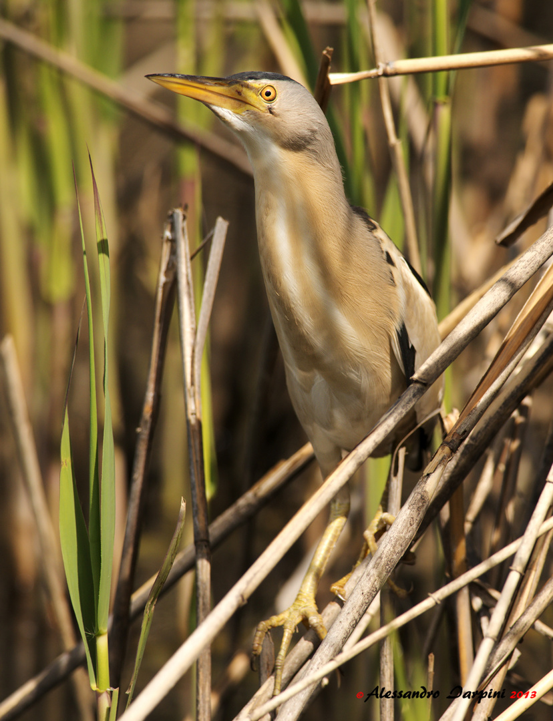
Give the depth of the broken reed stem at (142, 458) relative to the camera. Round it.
~19 inches.
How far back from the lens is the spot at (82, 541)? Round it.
~16 inches.
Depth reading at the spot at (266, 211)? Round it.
~19 inches.
